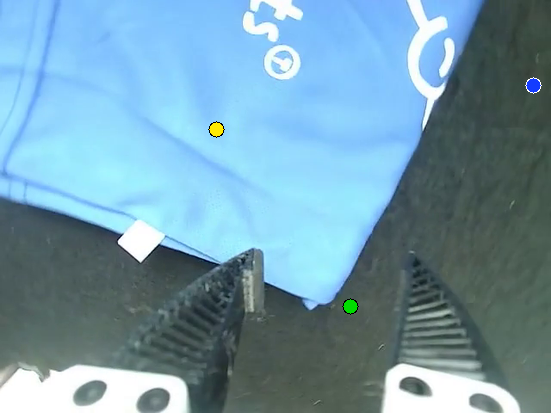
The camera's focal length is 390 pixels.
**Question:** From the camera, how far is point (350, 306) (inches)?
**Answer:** 9.2 in

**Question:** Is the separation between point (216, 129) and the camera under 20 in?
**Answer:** yes

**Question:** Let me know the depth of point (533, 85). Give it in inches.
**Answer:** 6.9 in

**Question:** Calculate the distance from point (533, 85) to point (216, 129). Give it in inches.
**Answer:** 5.9 in

